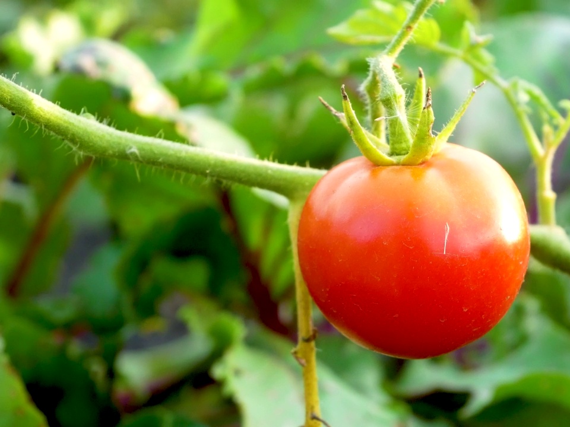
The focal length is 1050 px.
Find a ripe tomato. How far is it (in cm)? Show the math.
Pixel: (414, 251)
Edges: (303, 267), (526, 235)
Size in the image = sqrt((526 - 303)^2 + (267 - 235)^2) = 225 px
Real size ≈ 5.1 cm
Distance from the camera = focal length * real size / size in the image = 1050 * 5.1 / 225 = 23.8 cm
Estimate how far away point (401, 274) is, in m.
0.234
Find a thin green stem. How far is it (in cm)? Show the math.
Pixel: (526, 130)
Edges: (442, 43), (556, 223)
Size in the image = sqrt((556 - 442)^2 + (223 - 43)^2) = 213 px
Real size ≈ 5.7 cm
Distance from the camera = focal length * real size / size in the image = 1050 * 5.7 / 213 = 28.1 cm
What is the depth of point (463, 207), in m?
0.235
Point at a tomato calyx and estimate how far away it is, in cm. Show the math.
Pixel: (396, 119)
Edges: (320, 98), (450, 136)
Size in the image = sqrt((450 - 320)^2 + (136 - 98)^2) = 135 px
Real size ≈ 3.1 cm
Distance from the camera = focal length * real size / size in the image = 1050 * 3.1 / 135 = 24.1 cm
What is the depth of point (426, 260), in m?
0.233
